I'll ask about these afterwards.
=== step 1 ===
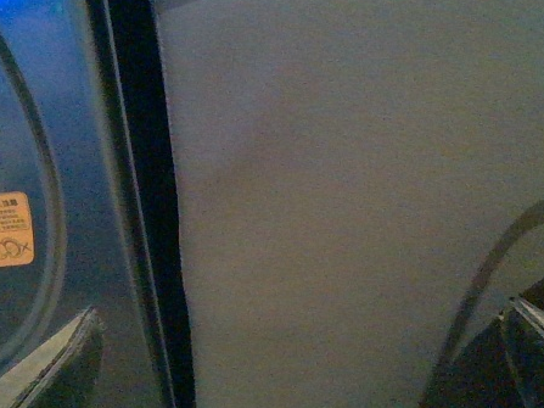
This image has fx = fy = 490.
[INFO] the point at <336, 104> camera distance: 30.4cm
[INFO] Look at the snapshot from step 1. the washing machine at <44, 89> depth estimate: 28.1cm
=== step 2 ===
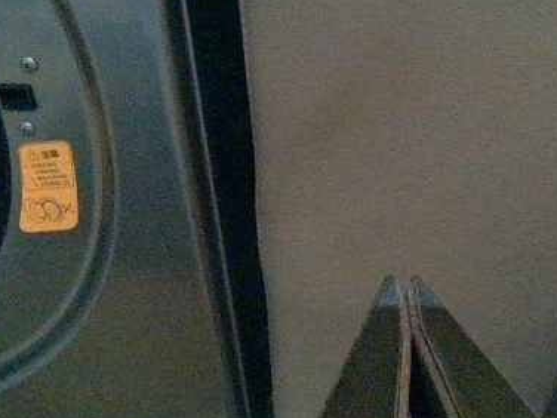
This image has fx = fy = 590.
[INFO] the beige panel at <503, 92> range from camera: 30.0cm
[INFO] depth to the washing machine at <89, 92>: 31.8cm
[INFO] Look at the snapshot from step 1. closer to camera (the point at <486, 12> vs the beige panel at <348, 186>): the point at <486, 12>
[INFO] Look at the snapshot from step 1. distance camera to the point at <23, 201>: 32.7cm
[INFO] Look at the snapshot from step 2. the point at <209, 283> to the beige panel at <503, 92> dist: 21.3cm
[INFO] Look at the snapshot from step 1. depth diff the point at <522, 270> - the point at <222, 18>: 9.4cm
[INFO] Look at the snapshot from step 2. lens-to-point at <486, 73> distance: 29.5cm
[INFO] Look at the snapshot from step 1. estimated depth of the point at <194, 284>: 38.7cm
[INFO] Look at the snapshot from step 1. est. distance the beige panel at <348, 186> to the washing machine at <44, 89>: 20.3cm
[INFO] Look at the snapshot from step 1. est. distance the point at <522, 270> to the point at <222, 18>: 28.6cm
